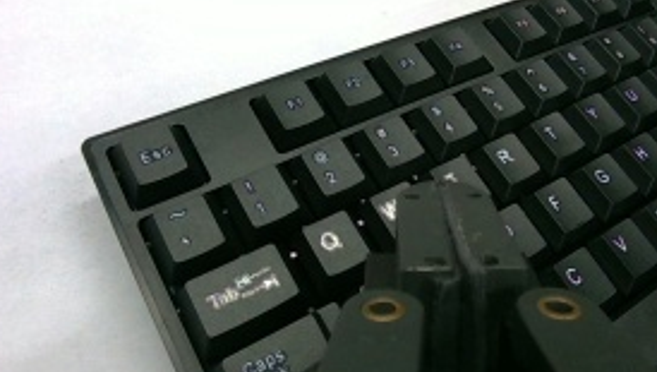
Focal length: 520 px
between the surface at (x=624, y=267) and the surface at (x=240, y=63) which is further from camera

surface at (x=240, y=63)

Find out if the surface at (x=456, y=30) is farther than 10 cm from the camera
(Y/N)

Y

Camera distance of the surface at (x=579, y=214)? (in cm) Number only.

13.5

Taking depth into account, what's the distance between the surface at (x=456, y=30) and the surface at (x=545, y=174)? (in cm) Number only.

5.5

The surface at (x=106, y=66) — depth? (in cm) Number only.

17.4

